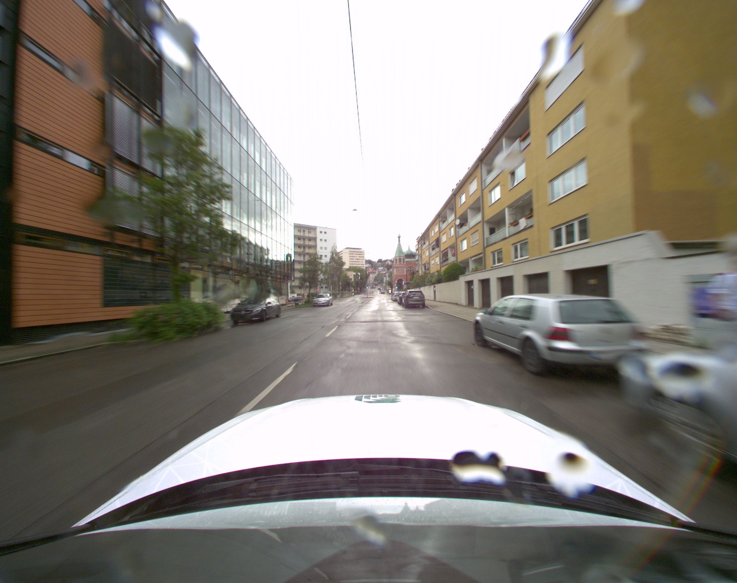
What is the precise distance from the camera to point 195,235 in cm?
1209

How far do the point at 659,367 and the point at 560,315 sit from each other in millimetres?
2145

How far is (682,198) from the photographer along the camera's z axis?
36.6 ft

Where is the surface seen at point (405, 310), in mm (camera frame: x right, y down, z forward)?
(2467, 1602, 21692)

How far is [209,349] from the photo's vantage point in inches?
324

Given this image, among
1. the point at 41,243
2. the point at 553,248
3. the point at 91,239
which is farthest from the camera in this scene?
the point at 553,248

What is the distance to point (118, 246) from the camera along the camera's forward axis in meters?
12.4

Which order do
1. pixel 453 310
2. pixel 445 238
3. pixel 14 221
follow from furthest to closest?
pixel 445 238 → pixel 453 310 → pixel 14 221

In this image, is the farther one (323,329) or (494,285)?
(494,285)

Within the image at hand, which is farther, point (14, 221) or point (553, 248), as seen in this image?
point (553, 248)

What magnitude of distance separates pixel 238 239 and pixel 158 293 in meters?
6.06

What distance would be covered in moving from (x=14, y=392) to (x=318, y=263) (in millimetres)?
28575

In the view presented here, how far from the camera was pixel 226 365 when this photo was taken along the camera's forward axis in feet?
20.7

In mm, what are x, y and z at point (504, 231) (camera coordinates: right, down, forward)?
(10990, -4820, 23151)

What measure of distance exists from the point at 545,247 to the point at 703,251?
9.67 meters

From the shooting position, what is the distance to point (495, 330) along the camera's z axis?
6.52 meters

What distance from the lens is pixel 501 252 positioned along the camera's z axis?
26.8 metres

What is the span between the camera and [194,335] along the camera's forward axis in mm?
10720

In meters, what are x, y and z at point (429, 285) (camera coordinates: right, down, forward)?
(7.77, -0.64, 38.47)

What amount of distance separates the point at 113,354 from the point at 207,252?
5.26 meters

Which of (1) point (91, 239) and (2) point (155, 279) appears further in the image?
(2) point (155, 279)

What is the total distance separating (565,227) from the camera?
16.4 metres

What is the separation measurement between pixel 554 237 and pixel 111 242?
927 inches
